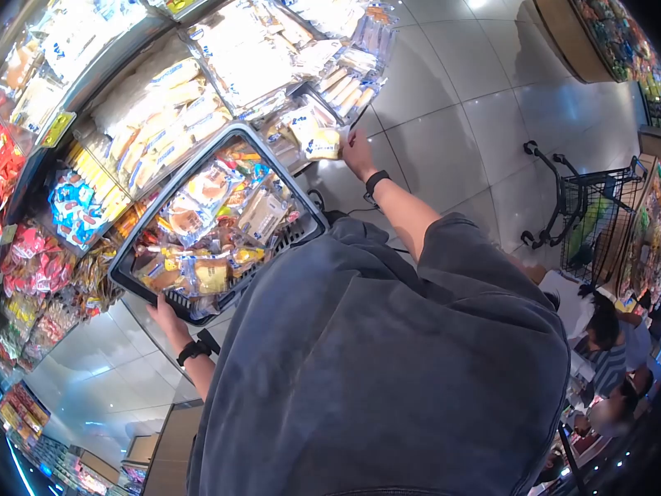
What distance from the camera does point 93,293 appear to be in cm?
62.3

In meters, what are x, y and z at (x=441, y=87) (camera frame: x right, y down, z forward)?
(0.706, -0.997, 1.248)

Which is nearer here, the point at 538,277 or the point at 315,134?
the point at 315,134

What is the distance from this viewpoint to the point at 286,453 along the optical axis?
0.158 meters

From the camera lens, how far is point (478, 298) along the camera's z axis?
184 mm

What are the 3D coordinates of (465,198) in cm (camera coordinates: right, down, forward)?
(86.2, -31.5, 143.5)

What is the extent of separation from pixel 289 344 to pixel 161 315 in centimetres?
40.1

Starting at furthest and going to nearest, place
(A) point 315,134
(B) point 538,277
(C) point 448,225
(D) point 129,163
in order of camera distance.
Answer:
(B) point 538,277 → (A) point 315,134 → (D) point 129,163 → (C) point 448,225

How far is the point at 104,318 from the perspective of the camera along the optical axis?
51.72 inches

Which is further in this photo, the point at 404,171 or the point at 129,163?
the point at 404,171

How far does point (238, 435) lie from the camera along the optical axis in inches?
7.36

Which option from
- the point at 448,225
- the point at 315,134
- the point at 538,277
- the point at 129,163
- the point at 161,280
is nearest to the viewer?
the point at 448,225

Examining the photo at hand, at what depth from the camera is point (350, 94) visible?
0.614m

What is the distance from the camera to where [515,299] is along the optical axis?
15.7 centimetres

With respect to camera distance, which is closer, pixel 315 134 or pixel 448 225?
pixel 448 225

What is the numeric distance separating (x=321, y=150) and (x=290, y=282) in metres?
0.437

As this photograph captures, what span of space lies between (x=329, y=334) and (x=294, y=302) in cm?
9.2

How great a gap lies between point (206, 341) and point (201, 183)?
350mm

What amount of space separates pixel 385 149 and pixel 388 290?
125.4 centimetres

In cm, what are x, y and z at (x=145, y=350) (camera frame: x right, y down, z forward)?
(-145.0, 81.6, 149.0)

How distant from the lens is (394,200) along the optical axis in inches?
18.29

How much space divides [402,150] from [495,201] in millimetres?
884

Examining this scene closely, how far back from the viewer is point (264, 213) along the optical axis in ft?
1.821
